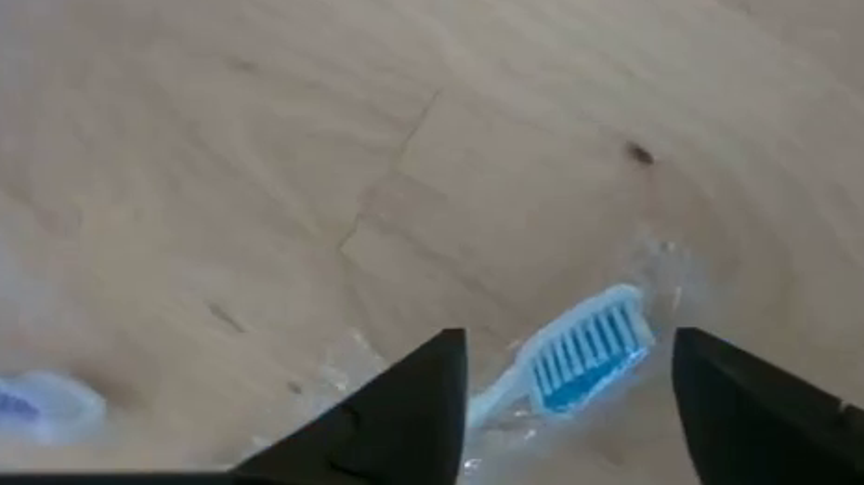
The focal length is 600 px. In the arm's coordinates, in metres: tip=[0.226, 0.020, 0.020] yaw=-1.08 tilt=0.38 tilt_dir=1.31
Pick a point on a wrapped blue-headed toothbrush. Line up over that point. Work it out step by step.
Wrapped blue-headed toothbrush: pixel (576, 357)
Spot straight below the gripper: (586, 327)
Error right in the picture ≈ -0.002 m
Error up in the picture ≈ -0.006 m
Picture right, in the arm's axes = (cos(yaw), sin(yaw)) = (cos(-1.08), sin(-1.08)) = (0.471, -0.882)
Picture up, in the arm's axes = (-sin(yaw), cos(yaw)) = (0.882, 0.471)
Move = error right · picture right + error up · picture up = -0.002 · (0.471, -0.882) + (-0.006) · (0.882, 0.471) = (-0.006, -0.001) m
Target = tip + move = (0.226, 0.020) + (-0.006, -0.001) = (0.220, 0.019) m
Length of the move = √((-0.006)² + (-0.001)²) = 0.006 m
Lined up already (within 0.02 m)? 0.006 < 0.02, so yes
